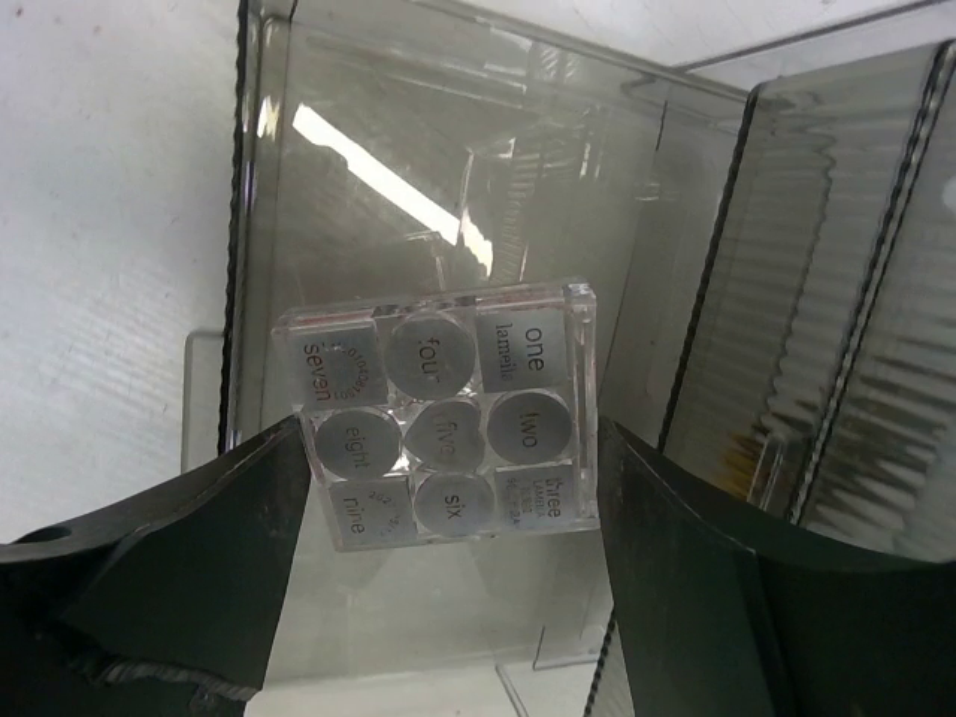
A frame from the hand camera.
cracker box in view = no
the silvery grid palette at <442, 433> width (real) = 6.8 cm
